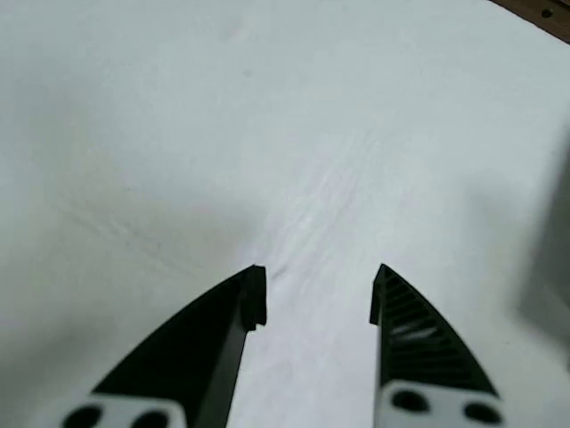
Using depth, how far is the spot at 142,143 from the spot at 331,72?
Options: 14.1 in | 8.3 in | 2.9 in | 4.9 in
4.9 in
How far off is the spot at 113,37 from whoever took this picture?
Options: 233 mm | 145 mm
233 mm
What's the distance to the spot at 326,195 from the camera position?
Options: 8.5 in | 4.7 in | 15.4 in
8.5 in
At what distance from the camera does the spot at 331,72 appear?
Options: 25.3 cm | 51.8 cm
25.3 cm
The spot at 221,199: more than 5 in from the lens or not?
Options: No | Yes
Yes
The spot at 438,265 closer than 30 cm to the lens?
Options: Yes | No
Yes
